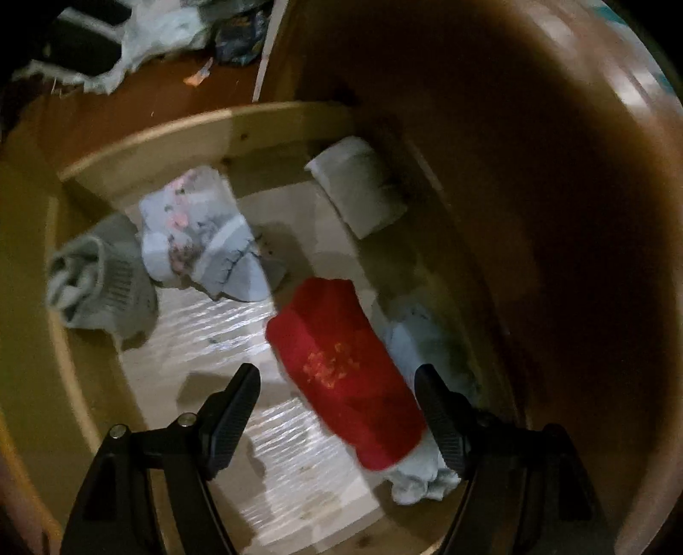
Question: Measure the width of the red underwear from the image. In centimetres, please. Tell me briefly.
Answer: About 6.7 cm across.

Question: What's the range from the camera to the open drawer? In centimetres, please. Tell me briefly.
Answer: Estimated at 15.5 cm.

